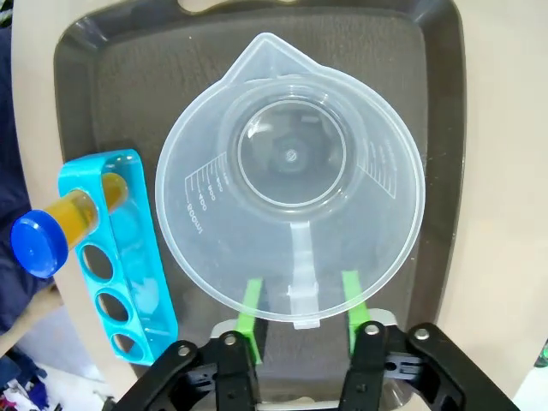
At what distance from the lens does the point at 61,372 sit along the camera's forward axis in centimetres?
178.4

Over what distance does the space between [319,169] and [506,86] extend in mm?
172

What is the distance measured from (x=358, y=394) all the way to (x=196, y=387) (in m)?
0.05

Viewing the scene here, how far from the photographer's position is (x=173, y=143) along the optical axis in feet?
0.31

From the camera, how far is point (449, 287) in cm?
24.9

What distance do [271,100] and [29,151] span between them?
0.23m

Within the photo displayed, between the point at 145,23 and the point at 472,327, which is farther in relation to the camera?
the point at 472,327

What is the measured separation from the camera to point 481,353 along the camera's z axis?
278mm

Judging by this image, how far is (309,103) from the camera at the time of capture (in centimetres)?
18.9

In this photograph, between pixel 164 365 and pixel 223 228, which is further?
pixel 223 228

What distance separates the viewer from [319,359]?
27.7 centimetres

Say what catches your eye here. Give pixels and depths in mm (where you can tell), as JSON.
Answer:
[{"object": "blue rack", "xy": [128, 282], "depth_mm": 194}, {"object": "clear handled beaker", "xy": [292, 179]}]

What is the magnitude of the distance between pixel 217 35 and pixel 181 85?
43 mm

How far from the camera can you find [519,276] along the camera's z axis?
242 mm

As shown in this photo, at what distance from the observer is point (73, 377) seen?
177.5cm

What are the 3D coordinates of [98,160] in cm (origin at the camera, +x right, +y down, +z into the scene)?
(-11.2, -3.2, 17.3)

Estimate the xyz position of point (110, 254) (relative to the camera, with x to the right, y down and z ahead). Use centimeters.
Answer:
(-10.8, 2.9, 18.1)

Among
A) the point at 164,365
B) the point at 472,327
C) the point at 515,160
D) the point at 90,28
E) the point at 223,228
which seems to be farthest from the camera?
the point at 472,327
